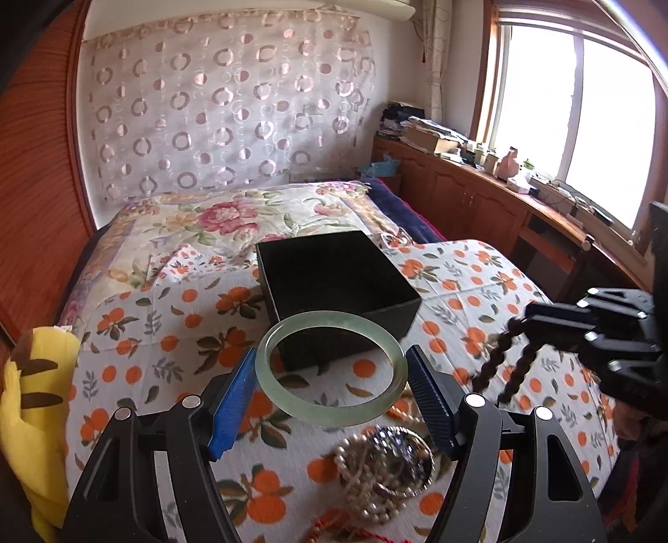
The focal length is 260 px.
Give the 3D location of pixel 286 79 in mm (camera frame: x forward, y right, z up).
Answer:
(1441, -354, 1525)

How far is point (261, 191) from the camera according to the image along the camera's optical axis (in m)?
1.213

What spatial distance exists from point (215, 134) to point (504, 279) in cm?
197.3

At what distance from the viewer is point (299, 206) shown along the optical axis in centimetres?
111.1

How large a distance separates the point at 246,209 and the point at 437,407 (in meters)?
1.128

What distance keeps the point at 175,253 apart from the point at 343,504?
826mm

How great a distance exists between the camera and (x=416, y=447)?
0.155 meters

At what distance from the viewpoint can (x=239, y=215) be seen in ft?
3.315

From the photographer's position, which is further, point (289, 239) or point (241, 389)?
point (289, 239)

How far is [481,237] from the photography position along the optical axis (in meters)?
1.333

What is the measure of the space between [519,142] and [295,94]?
67.66 inches

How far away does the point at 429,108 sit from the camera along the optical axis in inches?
65.46

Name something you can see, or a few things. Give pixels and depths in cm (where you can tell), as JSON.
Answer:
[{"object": "wooden cabinet", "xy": [480, 201], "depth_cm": 126.8}, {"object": "floral quilt", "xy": [234, 217], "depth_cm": 99.4}, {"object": "pale green jade bangle", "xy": [330, 419]}, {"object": "yellow plush toy", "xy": [34, 401]}, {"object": "beads", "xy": [499, 359], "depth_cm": 15.9}, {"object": "open black box", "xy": [334, 280], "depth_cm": 31.3}]

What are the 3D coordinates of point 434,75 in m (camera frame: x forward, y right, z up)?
(1.450, 0.818, 1.693)

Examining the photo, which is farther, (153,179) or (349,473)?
(153,179)

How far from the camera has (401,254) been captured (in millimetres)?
378

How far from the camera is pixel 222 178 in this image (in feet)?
5.794

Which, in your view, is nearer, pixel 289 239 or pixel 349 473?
pixel 349 473
